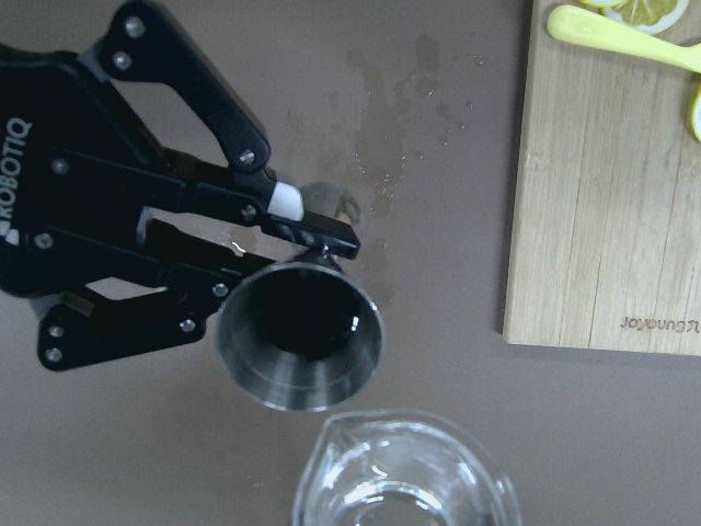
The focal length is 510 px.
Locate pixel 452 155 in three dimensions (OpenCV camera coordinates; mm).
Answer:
(79, -83, 396)

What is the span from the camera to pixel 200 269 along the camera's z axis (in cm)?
18.2

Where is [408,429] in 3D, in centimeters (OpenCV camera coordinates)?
(5.0, 14.9, 45.0)

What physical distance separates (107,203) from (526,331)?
0.33 m

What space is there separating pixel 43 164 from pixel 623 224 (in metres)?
0.37

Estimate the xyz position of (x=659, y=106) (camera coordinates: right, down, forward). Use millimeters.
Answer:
(218, -109, 357)

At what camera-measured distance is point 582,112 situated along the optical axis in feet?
1.19

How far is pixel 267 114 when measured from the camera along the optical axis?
0.40 meters

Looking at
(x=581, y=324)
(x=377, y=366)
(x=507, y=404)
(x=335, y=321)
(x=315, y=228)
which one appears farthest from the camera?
(x=507, y=404)

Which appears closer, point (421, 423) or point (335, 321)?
point (335, 321)

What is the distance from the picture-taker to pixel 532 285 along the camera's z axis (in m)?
0.40

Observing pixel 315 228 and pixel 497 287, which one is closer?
pixel 315 228

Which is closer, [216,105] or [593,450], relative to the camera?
[216,105]

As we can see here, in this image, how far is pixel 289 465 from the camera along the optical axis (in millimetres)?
473

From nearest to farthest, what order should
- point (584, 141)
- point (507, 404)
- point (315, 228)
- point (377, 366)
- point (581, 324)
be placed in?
point (377, 366) < point (315, 228) < point (584, 141) < point (581, 324) < point (507, 404)

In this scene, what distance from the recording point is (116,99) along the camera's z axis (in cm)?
16.1

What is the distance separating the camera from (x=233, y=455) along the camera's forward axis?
18.77 inches

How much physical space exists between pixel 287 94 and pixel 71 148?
0.861ft

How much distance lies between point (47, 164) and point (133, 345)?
70 millimetres

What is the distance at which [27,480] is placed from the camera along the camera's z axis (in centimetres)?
50.8

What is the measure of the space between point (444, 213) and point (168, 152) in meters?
0.27

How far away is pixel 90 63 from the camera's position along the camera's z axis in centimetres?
15.4

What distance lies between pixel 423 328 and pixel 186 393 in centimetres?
22.6
